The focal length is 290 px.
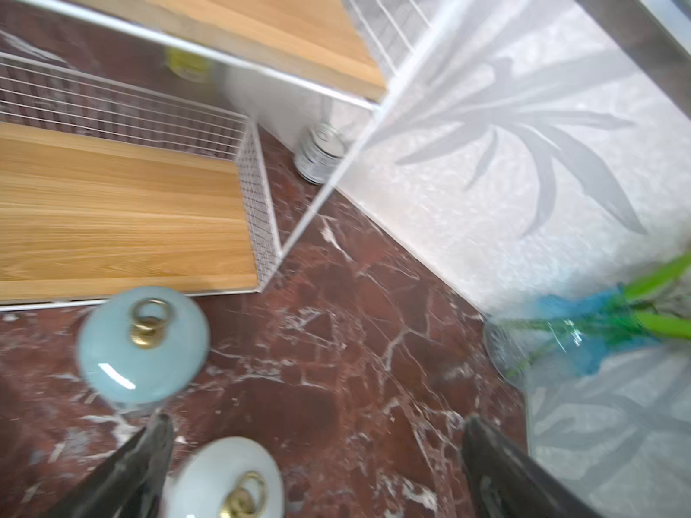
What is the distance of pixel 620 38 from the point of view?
35.6cm

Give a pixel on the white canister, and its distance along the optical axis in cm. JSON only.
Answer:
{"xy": [224, 475], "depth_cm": 18.4}

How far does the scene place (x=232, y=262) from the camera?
1.115 feet

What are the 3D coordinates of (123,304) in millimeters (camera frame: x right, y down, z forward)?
(-159, 30, 193)

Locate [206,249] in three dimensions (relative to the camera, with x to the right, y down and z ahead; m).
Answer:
(-0.164, -0.010, 0.328)

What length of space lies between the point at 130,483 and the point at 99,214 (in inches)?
12.23

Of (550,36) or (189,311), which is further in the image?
(550,36)

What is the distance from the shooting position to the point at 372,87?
0.175 meters

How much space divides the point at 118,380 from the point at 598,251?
63.7 cm

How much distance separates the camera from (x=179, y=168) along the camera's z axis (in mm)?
359

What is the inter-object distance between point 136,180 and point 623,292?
0.661 m

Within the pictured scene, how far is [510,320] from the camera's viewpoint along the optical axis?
552 mm

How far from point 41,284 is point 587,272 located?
2.377 ft

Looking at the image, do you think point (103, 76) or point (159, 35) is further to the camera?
point (103, 76)

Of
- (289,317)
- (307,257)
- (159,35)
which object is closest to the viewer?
(159,35)

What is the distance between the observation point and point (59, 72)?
0.340 metres

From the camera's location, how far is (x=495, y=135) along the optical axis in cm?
44.7

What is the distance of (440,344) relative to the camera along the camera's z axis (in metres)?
0.490
